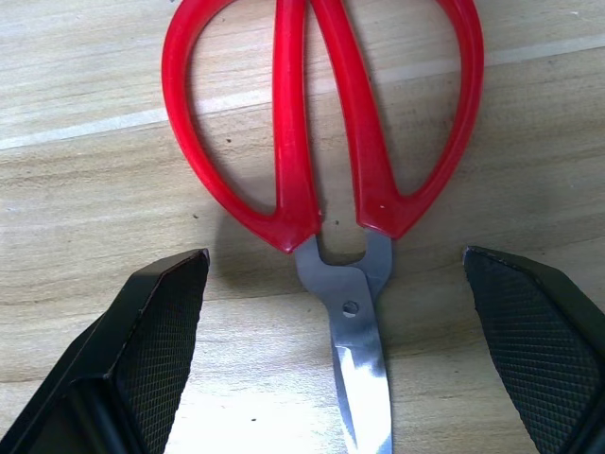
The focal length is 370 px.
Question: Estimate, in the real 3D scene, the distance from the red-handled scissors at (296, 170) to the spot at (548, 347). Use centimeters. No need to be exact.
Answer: 7

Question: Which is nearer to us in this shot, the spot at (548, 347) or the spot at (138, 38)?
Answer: spot at (548, 347)

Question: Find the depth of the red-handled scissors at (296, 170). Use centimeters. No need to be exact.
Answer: 11

